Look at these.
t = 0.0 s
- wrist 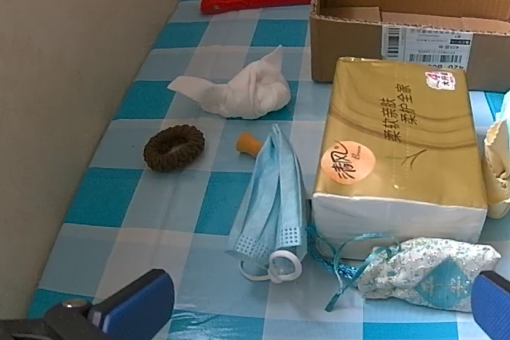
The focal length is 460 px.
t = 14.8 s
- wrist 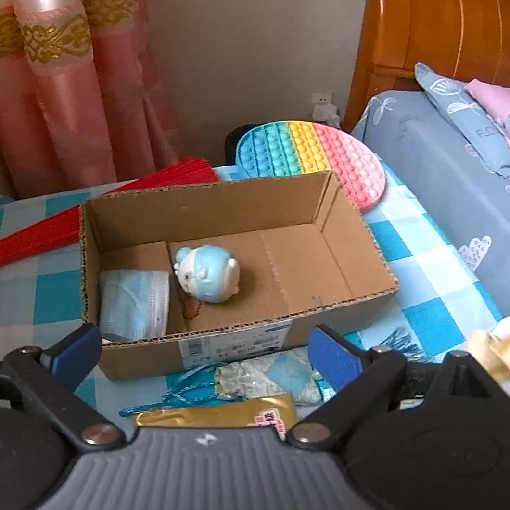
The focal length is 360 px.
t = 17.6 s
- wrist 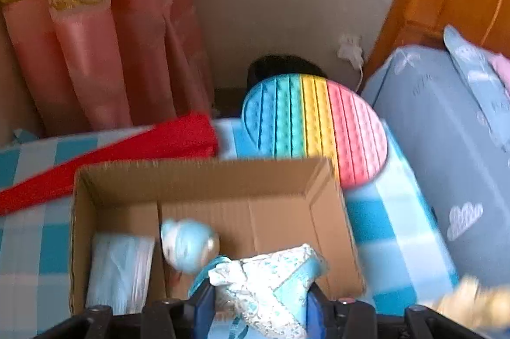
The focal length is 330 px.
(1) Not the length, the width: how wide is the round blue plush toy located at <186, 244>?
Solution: 4.8 cm
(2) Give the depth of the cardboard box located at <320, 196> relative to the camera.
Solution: 31.4 cm
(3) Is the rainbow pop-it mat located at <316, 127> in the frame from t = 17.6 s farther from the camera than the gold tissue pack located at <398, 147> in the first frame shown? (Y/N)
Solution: Y
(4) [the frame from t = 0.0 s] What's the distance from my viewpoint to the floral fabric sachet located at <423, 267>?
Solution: 23.5 cm
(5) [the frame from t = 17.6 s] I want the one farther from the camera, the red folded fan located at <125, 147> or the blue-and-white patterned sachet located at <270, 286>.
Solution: the red folded fan
